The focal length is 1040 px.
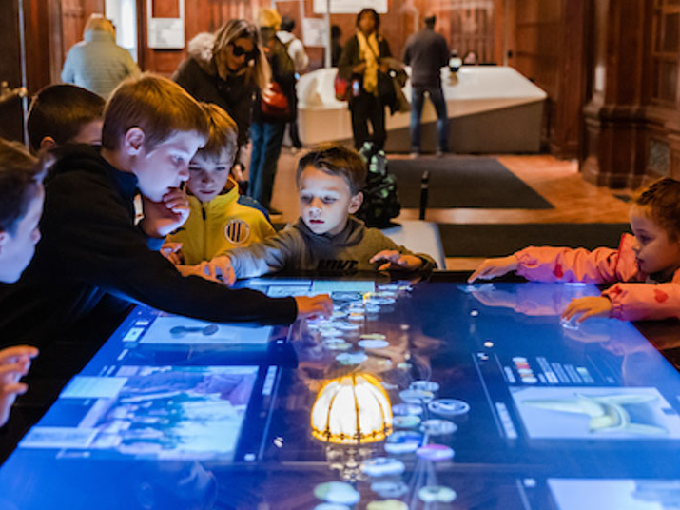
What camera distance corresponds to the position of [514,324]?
2.12 metres

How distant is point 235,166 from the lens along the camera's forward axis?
558cm

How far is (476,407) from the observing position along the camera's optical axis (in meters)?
1.59

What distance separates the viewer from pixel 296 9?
1555 centimetres

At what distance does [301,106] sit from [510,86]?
2.68 meters

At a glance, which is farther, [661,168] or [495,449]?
[661,168]

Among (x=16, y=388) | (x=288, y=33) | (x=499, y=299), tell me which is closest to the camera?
(x=16, y=388)

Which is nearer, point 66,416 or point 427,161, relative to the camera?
point 66,416

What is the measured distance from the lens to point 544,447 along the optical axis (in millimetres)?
1431

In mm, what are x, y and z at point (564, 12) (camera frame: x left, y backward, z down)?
(-2631, -12169, -2838)

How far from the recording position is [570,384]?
5.60 feet

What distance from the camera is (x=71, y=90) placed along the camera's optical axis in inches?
115

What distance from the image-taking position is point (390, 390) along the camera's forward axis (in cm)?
167

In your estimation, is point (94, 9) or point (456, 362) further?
point (94, 9)

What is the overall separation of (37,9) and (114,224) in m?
7.90

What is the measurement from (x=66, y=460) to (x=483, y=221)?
6.85 m

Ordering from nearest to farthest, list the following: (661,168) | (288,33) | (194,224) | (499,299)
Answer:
(499,299), (194,224), (661,168), (288,33)

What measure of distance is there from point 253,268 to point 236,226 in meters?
0.44

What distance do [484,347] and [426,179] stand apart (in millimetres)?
4418

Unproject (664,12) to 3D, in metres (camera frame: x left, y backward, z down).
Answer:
(-2.86, -9.14, -2.13)

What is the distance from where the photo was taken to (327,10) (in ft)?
44.3

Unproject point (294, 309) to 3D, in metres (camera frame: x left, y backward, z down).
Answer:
(0.09, -2.02, 0.11)

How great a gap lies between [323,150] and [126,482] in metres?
1.61
